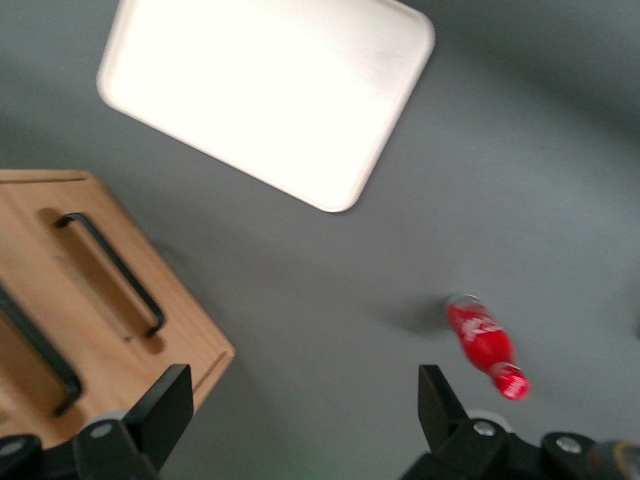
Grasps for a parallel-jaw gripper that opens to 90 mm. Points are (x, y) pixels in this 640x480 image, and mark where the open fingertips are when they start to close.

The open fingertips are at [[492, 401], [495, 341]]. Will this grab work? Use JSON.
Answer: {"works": true}

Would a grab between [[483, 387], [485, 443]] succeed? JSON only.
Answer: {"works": false, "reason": "finger_hits_object"}

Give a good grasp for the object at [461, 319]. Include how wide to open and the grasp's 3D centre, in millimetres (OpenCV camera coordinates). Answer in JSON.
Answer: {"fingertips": [[469, 381], [530, 350]], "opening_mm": 68, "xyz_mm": [177, 127, 387]}

